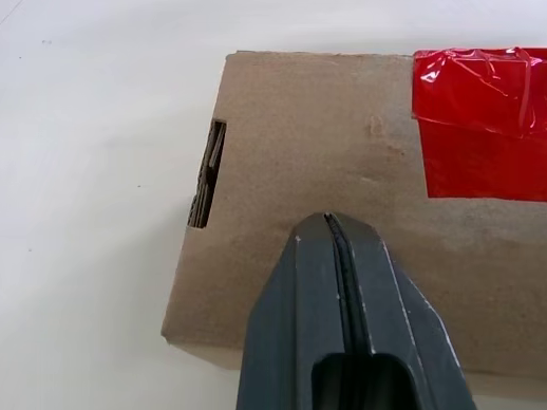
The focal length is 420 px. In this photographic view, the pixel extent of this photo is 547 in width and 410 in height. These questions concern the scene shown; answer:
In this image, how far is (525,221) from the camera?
9.4 centimetres

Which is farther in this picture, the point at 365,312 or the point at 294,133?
the point at 294,133

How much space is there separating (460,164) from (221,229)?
63mm

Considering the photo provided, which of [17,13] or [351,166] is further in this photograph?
[17,13]

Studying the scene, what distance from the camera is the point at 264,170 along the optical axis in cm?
10.9

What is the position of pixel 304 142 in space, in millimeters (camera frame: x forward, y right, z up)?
(112, 8, 17)

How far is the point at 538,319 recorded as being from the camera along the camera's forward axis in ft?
0.273

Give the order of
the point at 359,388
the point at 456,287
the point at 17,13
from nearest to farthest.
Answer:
1. the point at 359,388
2. the point at 456,287
3. the point at 17,13

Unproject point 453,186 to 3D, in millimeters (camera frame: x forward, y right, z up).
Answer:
(101, 45, 5)

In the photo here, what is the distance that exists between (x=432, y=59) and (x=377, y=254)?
78mm

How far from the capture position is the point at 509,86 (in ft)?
0.376

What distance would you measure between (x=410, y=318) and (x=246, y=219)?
0.171 feet

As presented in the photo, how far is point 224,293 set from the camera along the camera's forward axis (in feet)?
0.310

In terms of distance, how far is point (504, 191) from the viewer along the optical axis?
9.9cm

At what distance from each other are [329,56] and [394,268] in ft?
0.263

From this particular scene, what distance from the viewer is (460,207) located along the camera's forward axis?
9.8 cm

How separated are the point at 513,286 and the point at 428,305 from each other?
0.120 ft

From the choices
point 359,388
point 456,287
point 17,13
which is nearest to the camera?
point 359,388

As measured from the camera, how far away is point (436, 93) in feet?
0.382

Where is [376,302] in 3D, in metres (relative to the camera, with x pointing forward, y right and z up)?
(0.062, 0.015, -0.015)

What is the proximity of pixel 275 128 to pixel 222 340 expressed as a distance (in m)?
0.058

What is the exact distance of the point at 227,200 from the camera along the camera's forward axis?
0.350 ft

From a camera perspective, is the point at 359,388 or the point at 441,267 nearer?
the point at 359,388
